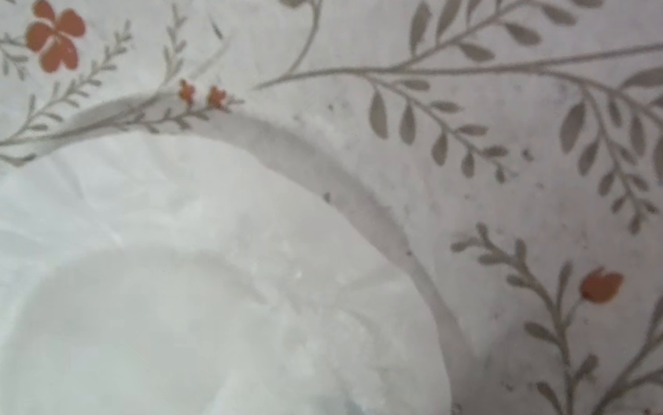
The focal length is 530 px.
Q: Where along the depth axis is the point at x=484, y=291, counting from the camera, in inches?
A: 3.5 in.
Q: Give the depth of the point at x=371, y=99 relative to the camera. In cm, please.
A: 8.9 cm.
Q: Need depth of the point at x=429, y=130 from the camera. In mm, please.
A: 86 mm.
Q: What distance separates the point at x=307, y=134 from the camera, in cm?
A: 9.7 cm.
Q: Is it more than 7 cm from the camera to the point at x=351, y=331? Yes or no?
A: Yes.
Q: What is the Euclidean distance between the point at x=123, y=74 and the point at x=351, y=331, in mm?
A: 64 mm.
